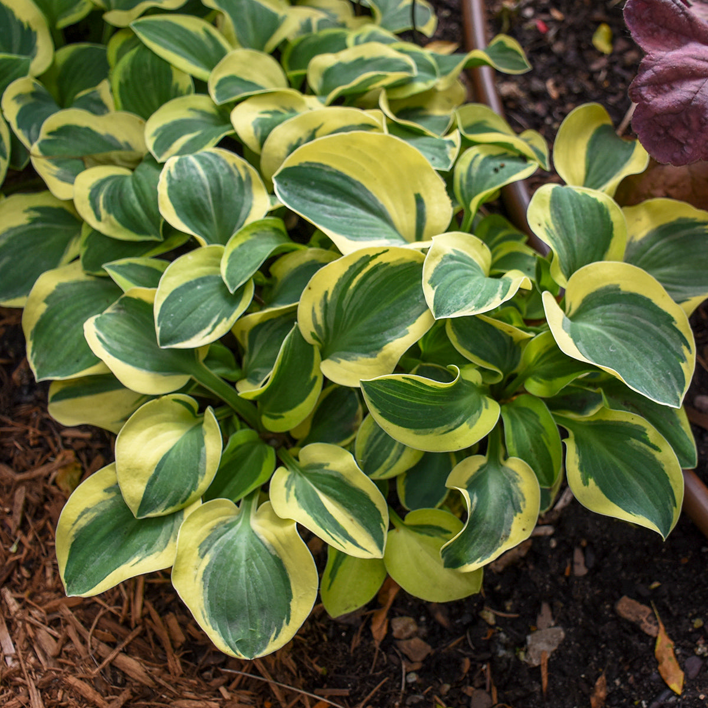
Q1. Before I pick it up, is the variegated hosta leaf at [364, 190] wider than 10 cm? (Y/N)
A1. N

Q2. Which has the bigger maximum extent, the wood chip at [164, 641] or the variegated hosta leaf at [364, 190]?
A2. the variegated hosta leaf

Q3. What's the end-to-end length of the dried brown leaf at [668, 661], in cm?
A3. 4.9 cm

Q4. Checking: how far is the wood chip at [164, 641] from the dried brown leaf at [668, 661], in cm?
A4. 29.6 cm

